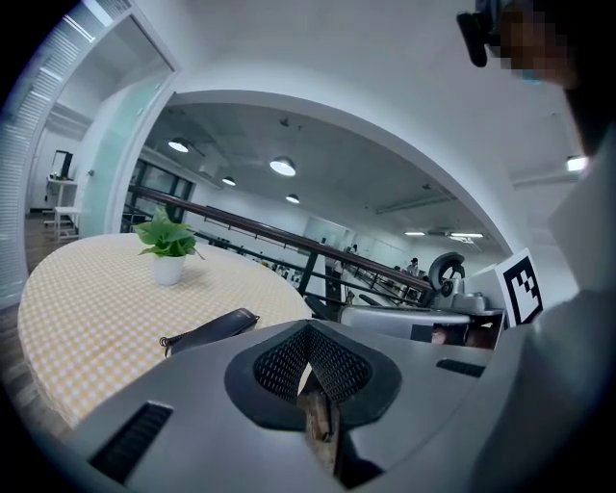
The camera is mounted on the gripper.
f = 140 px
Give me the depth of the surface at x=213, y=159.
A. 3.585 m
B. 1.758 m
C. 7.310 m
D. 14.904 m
A.

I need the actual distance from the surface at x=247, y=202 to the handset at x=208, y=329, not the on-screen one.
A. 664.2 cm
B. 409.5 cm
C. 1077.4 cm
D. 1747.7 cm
A.

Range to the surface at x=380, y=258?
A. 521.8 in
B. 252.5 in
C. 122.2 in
B.

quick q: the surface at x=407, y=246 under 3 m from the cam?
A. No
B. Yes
A.

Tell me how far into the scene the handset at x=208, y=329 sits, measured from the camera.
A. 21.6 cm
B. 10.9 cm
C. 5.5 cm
A.

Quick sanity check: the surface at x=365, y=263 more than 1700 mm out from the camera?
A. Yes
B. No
B.

